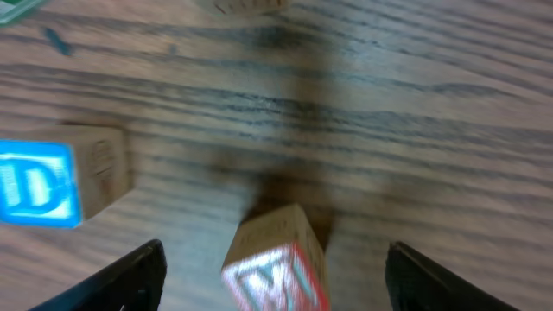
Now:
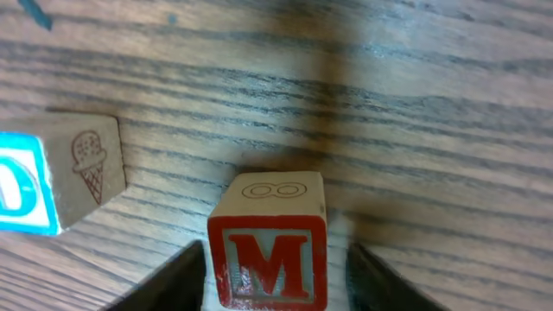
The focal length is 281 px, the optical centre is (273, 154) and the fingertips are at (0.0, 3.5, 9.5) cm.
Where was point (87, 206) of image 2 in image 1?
[99, 204]
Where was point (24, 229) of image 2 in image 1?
[47, 223]
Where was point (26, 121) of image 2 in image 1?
[51, 133]
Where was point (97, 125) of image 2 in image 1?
[108, 136]
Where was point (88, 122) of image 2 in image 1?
[101, 133]
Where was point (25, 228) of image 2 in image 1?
[48, 222]
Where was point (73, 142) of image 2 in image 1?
[91, 151]
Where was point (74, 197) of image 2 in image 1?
[90, 197]
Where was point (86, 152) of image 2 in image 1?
[100, 159]
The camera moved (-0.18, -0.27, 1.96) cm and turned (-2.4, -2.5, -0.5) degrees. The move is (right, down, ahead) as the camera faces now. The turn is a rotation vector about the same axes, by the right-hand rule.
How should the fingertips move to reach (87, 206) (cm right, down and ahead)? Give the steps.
Same point in image 1: (99, 204)
Lens distortion: small
Corrected for the turn = (99, 204) rotated by (2.4, 2.5, 0.5) degrees = (116, 189)
Shift in x = 116 − 87 = 29 px
Pixels from centre = 116 − 273 = -157 px
Depth = (focal length × move right − pixels from centre × move ahead) / shift = (281 × (-0.18) − (-157) × 1.96) / 29 = (-50.58 − (-307.72)) / 29 = 257.14 / 29 = 8.9 cm
Right of the camera = (x − centre x) × depth / focal length = (87 − 273) × 8.9 / 281 = -5.9 cm
Down from the camera = (y − centre y) × depth / focal length = (206 − 154) × 8.9 / 281 = 1.6 cm
Offset = (right, down, depth) − fingertips = (-5.9, 1.6, 8.9) − (0.0, 3.5, 9.5) = (-5.9, -1.9, -0.6) cm
Would closing now pinch that exact spot? no
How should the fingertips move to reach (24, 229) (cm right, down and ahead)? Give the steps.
Same point in image 1: (47, 223)
Lens distortion: small
Corrected for the turn = (47, 223) rotated by (2.4, 2.5, 0.5) degrees = (68, 207)
Shift in x = 68 − 24 = 44 px
Pixels from centre = 68 − 273 = -205 px
Depth = (focal length × move right − pixels from centre × move ahead) / shift = (281 × (-0.18) − (-205) × 1.96) / 44 = (-50.58 − (-401.8)) / 44 = 351.22 / 44 = 8.0 cm
Right of the camera = (x − centre x) × depth / focal length = (24 − 273) × 8.0 / 281 = -7.1 cm
Down from the camera = (y − centre y) × depth / focal length = (229 − 154) × 8.0 / 281 = 2.1 cm
Offset = (right, down, depth) − fingertips = (-7.1, 2.1, 8.0) − (0.0, 3.5, 9.5) = (-7.1, -1.4, -1.5) cm
Would closing now pinch that exact spot? no
